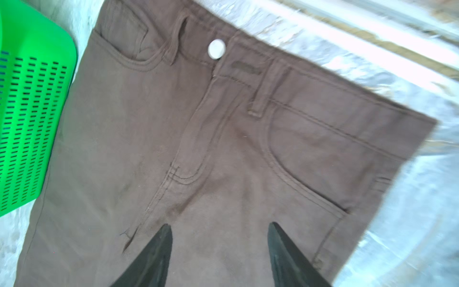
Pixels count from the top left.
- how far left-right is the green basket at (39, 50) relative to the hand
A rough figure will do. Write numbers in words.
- Left: twenty-one centimetres.
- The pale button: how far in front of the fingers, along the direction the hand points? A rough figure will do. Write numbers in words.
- Fourteen centimetres.
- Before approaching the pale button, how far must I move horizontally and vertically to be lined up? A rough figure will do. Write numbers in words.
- Right: zero centimetres / up: nine centimetres.
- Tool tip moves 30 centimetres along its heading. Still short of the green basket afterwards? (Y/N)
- N.
